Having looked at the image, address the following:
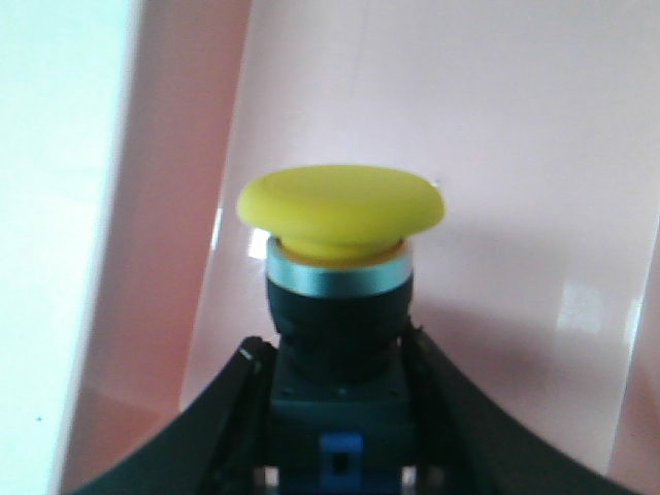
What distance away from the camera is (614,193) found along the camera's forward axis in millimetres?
254

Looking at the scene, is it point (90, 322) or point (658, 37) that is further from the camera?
point (658, 37)

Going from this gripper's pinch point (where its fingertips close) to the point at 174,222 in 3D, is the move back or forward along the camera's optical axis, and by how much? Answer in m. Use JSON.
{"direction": "forward", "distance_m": 0.094}

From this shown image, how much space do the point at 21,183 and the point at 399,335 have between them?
25.5cm

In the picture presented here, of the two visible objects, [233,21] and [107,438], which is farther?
[233,21]

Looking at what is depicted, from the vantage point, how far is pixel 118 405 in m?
0.194

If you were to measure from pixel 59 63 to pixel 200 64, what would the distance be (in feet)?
0.389

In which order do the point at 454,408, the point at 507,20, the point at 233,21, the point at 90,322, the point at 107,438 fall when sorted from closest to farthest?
the point at 454,408
the point at 90,322
the point at 107,438
the point at 233,21
the point at 507,20

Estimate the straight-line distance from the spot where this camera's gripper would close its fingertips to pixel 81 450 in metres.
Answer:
0.113

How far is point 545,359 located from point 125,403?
0.195 meters

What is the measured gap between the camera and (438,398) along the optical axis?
0.085m

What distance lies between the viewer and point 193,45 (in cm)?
19.7

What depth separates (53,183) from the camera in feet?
0.904

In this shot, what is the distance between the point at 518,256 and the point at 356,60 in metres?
0.129

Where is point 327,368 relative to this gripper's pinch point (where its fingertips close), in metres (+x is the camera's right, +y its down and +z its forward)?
(-0.003, -0.007, -0.021)

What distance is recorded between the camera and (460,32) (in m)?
0.258

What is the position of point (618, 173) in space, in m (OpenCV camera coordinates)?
(0.144, -0.031, 0.254)

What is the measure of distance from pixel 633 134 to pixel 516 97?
0.060 m

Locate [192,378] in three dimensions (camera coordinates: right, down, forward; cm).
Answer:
(-6.9, 7.4, 26.2)

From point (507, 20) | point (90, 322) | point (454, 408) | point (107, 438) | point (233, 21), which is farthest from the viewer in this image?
point (507, 20)

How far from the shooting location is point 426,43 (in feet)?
0.850

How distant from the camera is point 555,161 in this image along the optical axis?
255 mm

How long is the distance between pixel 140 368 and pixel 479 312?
16.0cm

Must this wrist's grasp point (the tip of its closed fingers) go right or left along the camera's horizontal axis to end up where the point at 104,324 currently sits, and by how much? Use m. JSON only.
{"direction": "left", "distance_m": 0.078}

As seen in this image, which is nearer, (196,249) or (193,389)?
(196,249)

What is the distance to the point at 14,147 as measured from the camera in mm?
277

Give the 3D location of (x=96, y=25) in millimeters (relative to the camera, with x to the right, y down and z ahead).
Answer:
(-123, -113, 274)
